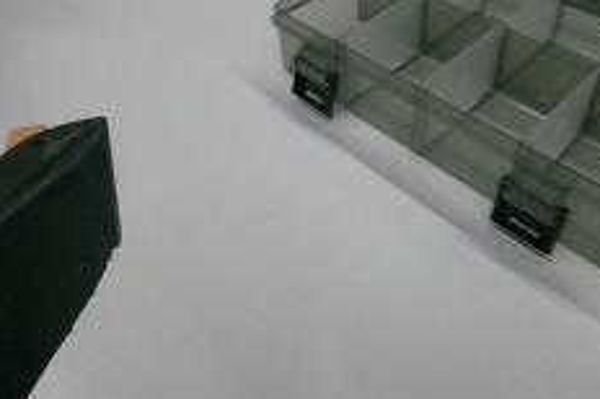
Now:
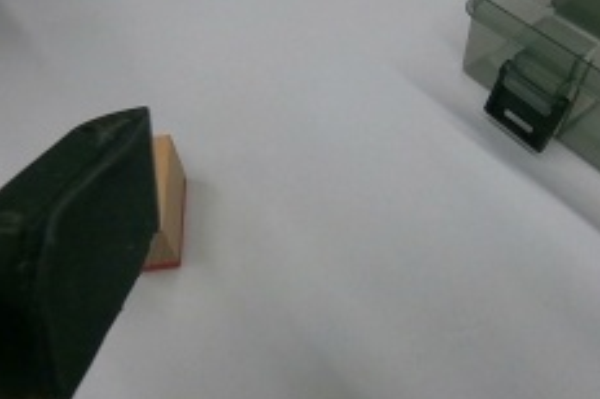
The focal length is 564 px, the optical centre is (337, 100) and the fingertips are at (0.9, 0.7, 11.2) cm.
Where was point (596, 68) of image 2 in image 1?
[350, 50]
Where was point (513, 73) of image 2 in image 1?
[301, 62]
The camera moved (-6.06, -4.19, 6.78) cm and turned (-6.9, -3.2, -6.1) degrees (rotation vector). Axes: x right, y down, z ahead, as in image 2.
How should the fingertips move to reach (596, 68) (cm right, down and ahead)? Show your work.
In image 1: (350, 50)
Lens distortion: small
With the camera's turn undone = (350, 50) rotated by (6.9, 3.2, 6.1) degrees = (391, -16)
Parallax in x = 391 - 596 = -205 px
Pixels from centre = 391 - 337 = 54 px
Depth = (focal length * move right - pixels from centre * move ahead) / parallax = (564 * (-6.06) - 54 * 6.78) / (-205) = (-3417.84 - 366.12) / (-205) = -3783.96 / (-205) = 18.5 cm
Right of the camera = (x - centre x) * depth / focal length = (596 - 337) * 18.5 / 564 = 8.5 cm
Down from the camera = (y - centre y) * depth / focal length = (68 - 100) * 18.5 / 564 = -1.0 cm
From the fingertips = (right, down, depth) - fingertips = (8.5, -1.0, 18.5) - (0.9, 0.7, 11.2) = (7.6, -1.7, 7.3) cm
Between the fingers? no
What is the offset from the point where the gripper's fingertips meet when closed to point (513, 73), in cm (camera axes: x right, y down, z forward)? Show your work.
In image 1: (301, 62)
Lens distortion: small
With the camera's turn undone = (301, 62) rotated by (6.9, 3.2, 6.1) degrees = (340, -9)
Parallax in x = 340 - 513 = -173 px
Pixels from centre = 340 - 337 = 3 px
Depth = (focal length * move right - pixels from centre * move ahead) / parallax = (564 * (-6.06) - 3 * 6.78) / (-173) = (-3417.84 - 20.34) / (-173) = -3438.18 / (-173) = 19.9 cm
Right of the camera = (x - centre x) * depth / focal length = (513 - 337) * 19.9 / 564 = 6.2 cm
Down from the camera = (y - centre y) * depth / focal length = (73 - 100) * 19.9 / 564 = -1.0 cm
From the fingertips = (right, down, depth) - fingertips = (6.2, -1.0, 19.9) - (0.9, 0.7, 11.2) = (5.3, -1.7, 8.7) cm
Between the fingers? no
